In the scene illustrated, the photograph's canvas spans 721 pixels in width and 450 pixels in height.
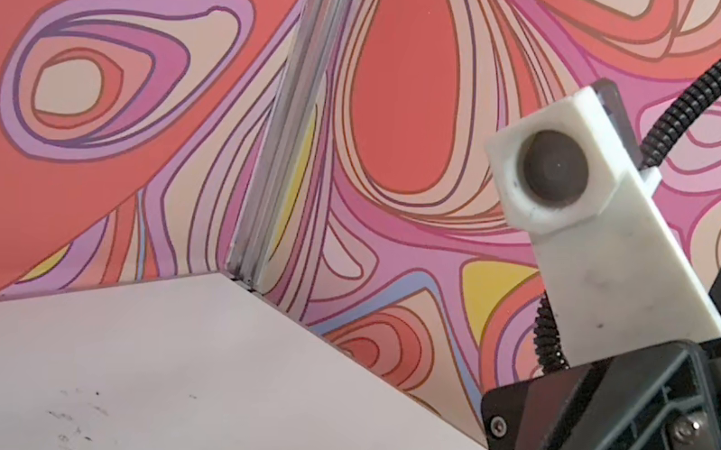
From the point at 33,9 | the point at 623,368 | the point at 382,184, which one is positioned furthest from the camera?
the point at 382,184

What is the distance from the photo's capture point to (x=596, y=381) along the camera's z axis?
6.10 inches

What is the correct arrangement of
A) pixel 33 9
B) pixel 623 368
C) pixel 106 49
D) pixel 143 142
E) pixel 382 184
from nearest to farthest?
1. pixel 623 368
2. pixel 33 9
3. pixel 106 49
4. pixel 143 142
5. pixel 382 184

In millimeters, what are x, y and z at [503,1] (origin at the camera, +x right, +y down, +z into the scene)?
(165, -231, 683)

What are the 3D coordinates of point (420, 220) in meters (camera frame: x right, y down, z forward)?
(0.079, -0.003, 0.749)

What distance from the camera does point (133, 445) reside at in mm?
482

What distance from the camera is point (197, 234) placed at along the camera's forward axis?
81.4 cm

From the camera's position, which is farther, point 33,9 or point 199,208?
point 199,208

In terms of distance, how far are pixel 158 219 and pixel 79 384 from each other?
0.260 meters

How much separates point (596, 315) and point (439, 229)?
0.555 metres

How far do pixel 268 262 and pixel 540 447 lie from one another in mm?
776

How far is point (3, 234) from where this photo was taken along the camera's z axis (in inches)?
24.90

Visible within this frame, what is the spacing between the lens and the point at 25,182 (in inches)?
24.91

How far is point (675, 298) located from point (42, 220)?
2.045 ft

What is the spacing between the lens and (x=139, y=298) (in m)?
0.698

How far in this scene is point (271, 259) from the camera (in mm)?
883

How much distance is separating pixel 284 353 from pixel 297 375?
0.037 m

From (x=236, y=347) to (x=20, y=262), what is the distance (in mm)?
208

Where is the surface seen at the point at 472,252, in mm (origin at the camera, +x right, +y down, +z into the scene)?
(138, 31, 711)

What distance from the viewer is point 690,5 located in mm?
569

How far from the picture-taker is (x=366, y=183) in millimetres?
792

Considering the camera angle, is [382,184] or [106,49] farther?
[382,184]
